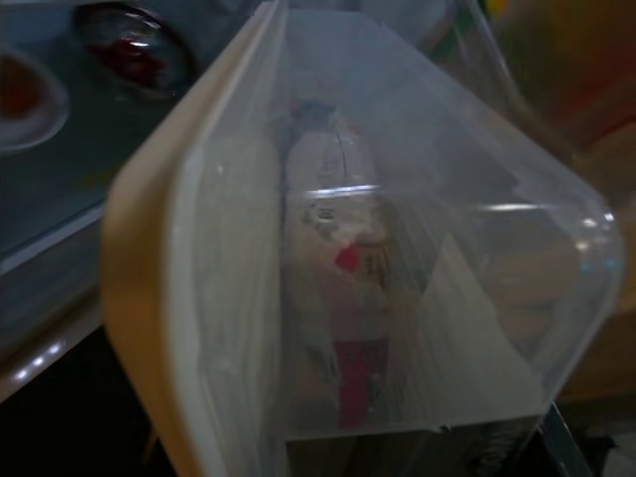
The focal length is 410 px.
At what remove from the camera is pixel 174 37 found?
20.78 inches

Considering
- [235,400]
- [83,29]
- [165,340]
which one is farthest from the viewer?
[83,29]

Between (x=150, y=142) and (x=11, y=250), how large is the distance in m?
0.496

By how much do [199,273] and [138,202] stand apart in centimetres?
1.4

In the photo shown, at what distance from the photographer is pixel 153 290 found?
0.054 m

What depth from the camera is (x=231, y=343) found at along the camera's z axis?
0.074m

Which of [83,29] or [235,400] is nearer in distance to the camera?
[235,400]

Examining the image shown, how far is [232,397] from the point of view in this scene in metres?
0.073

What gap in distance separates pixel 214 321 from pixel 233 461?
0.091 feet

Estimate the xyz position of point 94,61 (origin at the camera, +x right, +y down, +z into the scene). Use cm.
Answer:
(-27.1, -21.1, 47.9)

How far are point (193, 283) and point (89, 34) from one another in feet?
1.756

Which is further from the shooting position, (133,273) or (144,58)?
(144,58)

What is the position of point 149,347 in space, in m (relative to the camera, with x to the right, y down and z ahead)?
(-0.023, 0.015, 0.054)

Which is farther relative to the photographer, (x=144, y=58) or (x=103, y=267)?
(x=144, y=58)

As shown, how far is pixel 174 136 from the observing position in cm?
7.0

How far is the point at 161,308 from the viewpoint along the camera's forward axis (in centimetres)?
5.4

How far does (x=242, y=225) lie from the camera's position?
85mm

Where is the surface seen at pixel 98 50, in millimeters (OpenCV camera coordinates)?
(-265, -223, 477)

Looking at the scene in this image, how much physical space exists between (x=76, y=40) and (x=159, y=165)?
516 millimetres

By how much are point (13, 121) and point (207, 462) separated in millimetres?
471

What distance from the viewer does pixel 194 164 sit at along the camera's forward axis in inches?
2.51

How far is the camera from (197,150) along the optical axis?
0.066 metres

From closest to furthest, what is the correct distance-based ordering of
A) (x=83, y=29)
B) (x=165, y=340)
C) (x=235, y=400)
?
(x=165, y=340) < (x=235, y=400) < (x=83, y=29)
